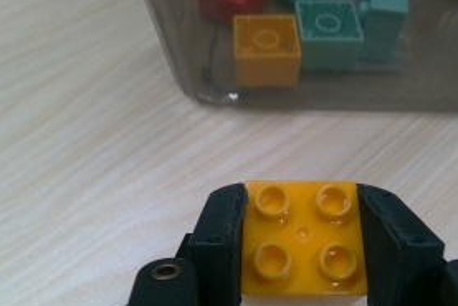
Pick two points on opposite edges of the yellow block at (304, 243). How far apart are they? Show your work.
Real size ~ 3.6 cm
Edges: (304, 182), (304, 303)
Size in pixels = 303 - 182 = 121 px
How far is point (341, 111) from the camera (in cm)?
19.0
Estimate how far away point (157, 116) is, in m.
0.188
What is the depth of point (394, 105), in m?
0.185
